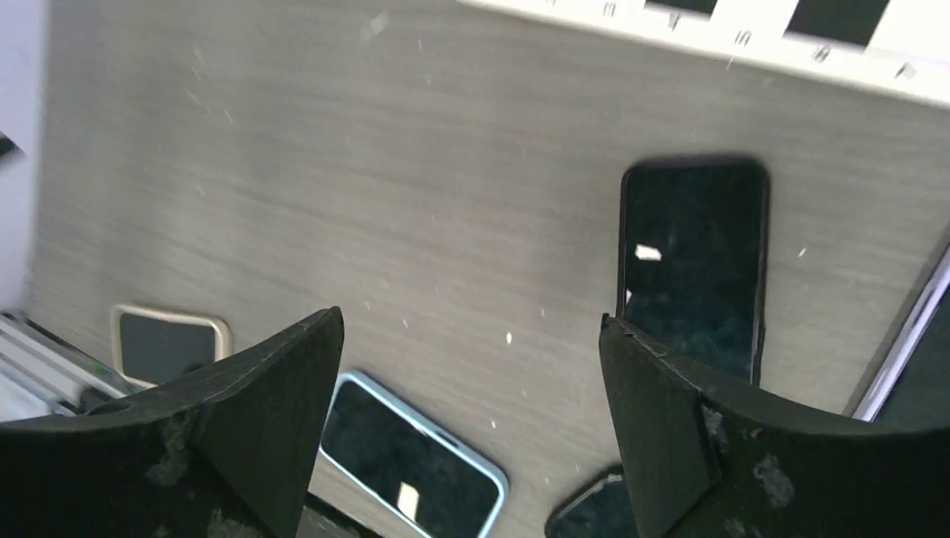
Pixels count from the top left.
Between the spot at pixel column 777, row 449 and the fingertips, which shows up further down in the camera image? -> the spot at pixel column 777, row 449
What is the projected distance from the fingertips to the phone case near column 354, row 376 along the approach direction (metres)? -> 0.09 m
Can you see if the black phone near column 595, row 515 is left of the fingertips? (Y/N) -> N
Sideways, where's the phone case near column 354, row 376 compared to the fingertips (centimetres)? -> left: 9 cm
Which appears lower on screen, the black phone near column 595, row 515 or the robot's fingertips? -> the black phone near column 595, row 515
